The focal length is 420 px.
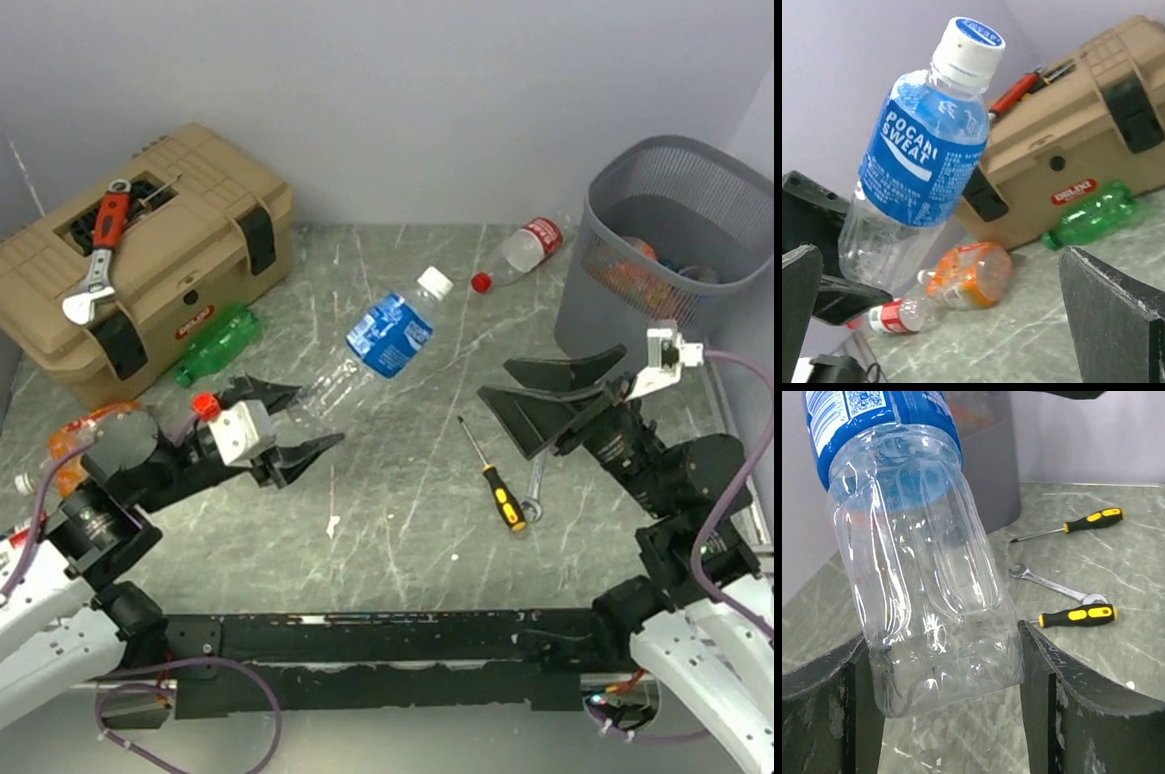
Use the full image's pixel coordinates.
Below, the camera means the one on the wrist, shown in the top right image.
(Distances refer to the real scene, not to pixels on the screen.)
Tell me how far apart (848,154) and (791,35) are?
0.781 ft

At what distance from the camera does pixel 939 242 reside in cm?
92.0

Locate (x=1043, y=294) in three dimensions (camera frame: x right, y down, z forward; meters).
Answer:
(0.108, 0.160, 0.640)

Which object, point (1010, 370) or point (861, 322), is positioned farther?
point (861, 322)

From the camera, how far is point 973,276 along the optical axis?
673 mm

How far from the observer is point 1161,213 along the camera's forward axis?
2.077ft

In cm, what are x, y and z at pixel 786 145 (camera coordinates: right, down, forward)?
(-35.3, -8.6, 76.7)

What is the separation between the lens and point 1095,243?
66.1 centimetres

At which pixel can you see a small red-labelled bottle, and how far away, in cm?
[903, 316], 72.5 cm

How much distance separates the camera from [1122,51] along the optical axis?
61.4cm

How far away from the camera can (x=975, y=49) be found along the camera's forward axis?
193 millimetres

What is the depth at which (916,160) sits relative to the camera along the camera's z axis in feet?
0.723

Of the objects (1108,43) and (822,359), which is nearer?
(822,359)

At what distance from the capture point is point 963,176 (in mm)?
231

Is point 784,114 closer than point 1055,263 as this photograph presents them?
No

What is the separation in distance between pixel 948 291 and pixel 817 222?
39.6 cm

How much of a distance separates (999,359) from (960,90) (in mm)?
483

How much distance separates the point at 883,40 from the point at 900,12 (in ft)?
0.225
